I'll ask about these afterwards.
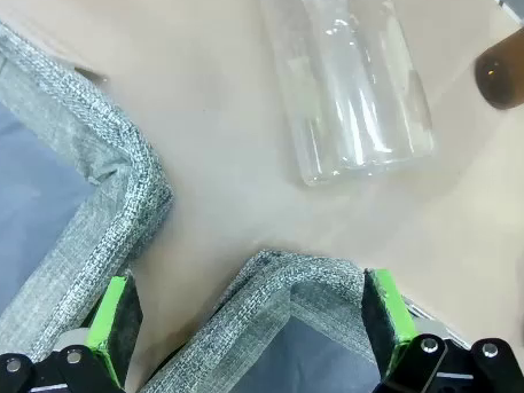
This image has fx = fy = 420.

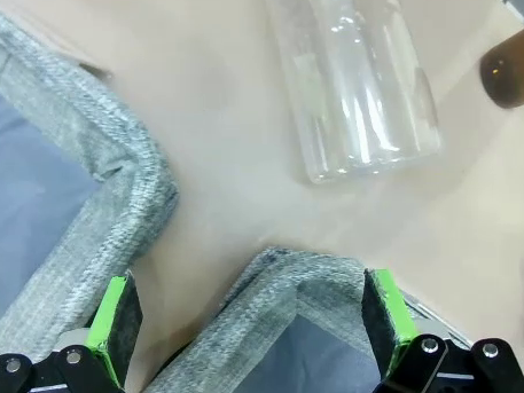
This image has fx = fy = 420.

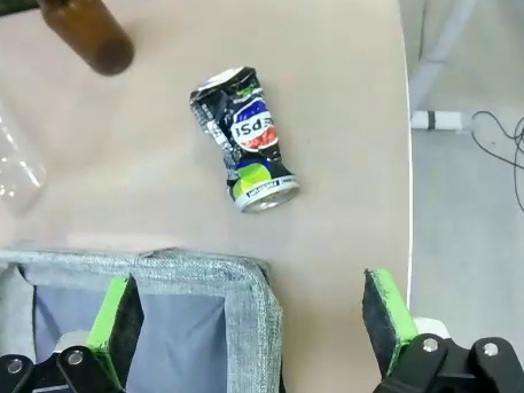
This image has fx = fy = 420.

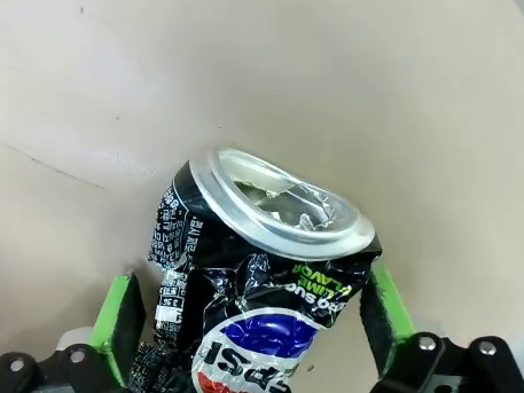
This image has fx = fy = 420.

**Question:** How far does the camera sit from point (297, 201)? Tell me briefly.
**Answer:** In camera coordinates, point (297, 201) has a depth of 12.5 cm.

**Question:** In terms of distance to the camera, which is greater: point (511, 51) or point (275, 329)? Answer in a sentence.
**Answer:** Between point (511, 51) and point (275, 329), the greater distance from the camera belongs to point (511, 51).

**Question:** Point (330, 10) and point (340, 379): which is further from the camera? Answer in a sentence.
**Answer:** Comparing point (340, 379) and point (330, 10), the more distant object is point (340, 379).

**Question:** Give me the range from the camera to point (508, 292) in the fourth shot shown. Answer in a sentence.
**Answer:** As far as I can tell, point (508, 292) in the fourth shot shown is 19.0 cm from the camera.

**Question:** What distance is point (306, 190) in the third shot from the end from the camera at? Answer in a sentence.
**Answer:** Along the camera's viewing axis, point (306, 190) in the third shot from the end is 26.9 cm out.

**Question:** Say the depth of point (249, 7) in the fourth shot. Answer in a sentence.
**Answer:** Point (249, 7) in the fourth shot is at a depth of 13.5 cm.

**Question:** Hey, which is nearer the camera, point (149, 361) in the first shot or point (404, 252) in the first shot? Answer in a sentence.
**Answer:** Between point (149, 361) in the first shot and point (404, 252) in the first shot, the lens is nearest to point (149, 361) in the first shot.

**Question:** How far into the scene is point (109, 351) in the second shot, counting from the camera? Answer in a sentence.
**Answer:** The estimated depth of point (109, 351) in the second shot from the camera is 10.2 cm.

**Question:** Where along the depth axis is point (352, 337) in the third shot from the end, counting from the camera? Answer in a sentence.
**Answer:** The photo places point (352, 337) in the third shot from the end at a depth of 25.6 cm.

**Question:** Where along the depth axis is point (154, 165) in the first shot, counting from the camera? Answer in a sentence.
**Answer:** The range from the camera to point (154, 165) in the first shot is 16.6 cm.

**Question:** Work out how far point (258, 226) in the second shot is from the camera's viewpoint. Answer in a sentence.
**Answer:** From where the picture was taken, point (258, 226) in the second shot is about 26.2 cm away.

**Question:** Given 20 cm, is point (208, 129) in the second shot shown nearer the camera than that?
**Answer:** no

